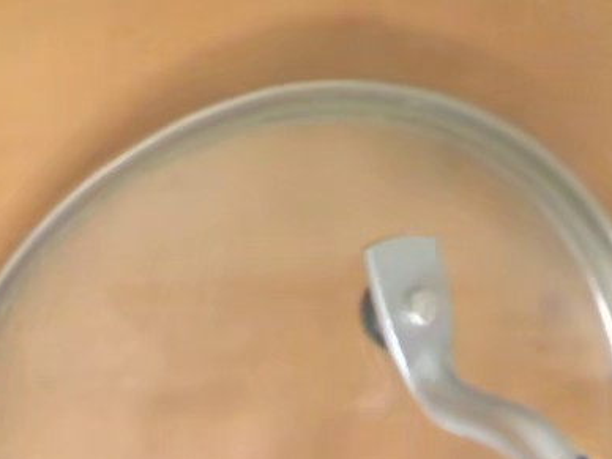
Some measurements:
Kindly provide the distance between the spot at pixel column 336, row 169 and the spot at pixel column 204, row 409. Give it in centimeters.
Close to 7.2 cm.
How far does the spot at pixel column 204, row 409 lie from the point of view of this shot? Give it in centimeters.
I'd estimate 24.1 cm.
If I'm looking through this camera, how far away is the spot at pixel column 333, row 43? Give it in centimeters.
Maybe 25.5 cm.
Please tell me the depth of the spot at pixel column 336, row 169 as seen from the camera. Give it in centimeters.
About 25.5 cm from the camera.
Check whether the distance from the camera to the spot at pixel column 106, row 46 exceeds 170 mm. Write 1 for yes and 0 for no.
1
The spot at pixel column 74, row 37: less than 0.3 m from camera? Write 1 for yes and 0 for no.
1
